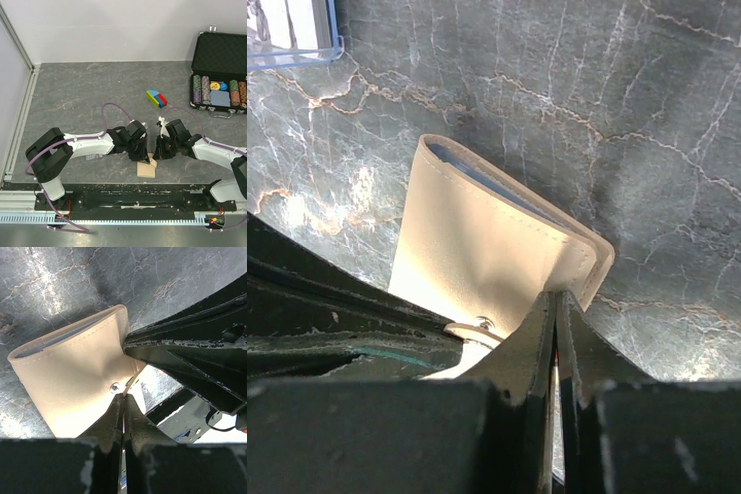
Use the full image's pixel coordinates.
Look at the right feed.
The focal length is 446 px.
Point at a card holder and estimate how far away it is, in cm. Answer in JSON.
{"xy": [476, 242], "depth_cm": 15.1}
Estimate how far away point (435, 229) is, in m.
0.160
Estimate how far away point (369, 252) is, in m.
0.215
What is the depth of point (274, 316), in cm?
9.4
